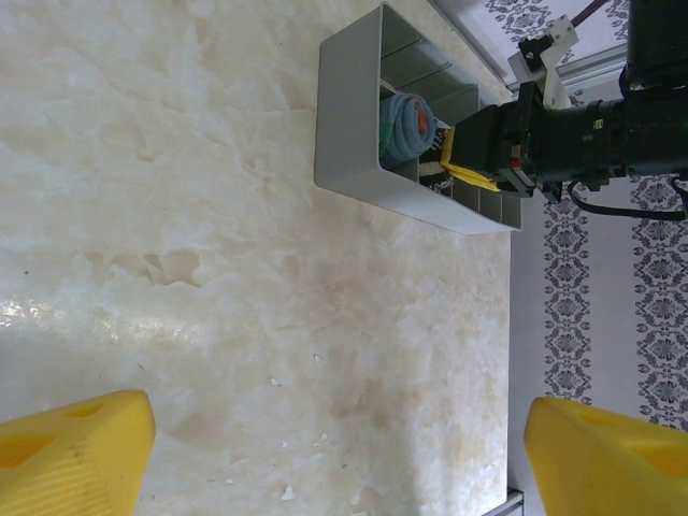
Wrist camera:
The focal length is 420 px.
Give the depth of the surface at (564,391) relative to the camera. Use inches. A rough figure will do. It's roughly 27 in from the lens.
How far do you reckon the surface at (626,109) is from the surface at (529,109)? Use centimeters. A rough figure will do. ~6 cm
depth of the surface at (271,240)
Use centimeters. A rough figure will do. 36 cm.
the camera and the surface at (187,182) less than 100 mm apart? no
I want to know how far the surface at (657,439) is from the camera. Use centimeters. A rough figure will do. 7 cm.
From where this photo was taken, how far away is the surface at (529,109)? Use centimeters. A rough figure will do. I'd say 32 cm.
